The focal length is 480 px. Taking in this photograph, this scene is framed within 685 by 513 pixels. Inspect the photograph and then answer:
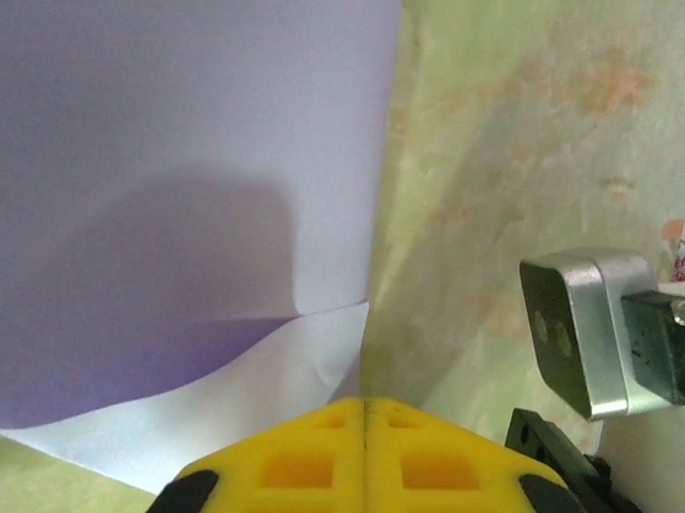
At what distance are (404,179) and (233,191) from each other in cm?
6.3

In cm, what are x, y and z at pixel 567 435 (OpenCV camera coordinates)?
(16.4, 13.0, 34.5)

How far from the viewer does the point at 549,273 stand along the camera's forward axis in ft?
0.428

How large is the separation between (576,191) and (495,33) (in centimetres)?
12.6

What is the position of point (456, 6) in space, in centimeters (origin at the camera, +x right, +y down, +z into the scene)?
(3.7, -8.2, 15.3)

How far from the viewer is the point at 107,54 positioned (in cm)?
8.6

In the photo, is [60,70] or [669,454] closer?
[60,70]

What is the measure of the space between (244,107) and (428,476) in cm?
8.3

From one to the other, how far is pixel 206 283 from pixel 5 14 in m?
0.061

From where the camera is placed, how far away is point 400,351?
172 millimetres

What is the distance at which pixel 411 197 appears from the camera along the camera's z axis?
6.20 inches

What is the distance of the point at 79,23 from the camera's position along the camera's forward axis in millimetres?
82

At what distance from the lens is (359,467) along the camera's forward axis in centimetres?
6.6

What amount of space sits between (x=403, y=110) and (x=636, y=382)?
97 millimetres

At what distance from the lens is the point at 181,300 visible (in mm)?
108

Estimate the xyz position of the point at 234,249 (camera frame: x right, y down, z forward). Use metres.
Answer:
(-0.025, -0.002, 0.115)

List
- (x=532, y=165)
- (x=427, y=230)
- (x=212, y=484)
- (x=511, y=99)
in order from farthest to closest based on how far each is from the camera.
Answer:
1. (x=532, y=165)
2. (x=511, y=99)
3. (x=427, y=230)
4. (x=212, y=484)

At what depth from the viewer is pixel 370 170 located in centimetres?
14.1

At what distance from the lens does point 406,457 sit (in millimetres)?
71

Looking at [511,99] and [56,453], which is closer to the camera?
[56,453]

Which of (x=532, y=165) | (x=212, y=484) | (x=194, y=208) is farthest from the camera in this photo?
(x=532, y=165)

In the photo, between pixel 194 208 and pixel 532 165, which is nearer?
pixel 194 208

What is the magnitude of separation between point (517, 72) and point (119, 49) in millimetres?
156
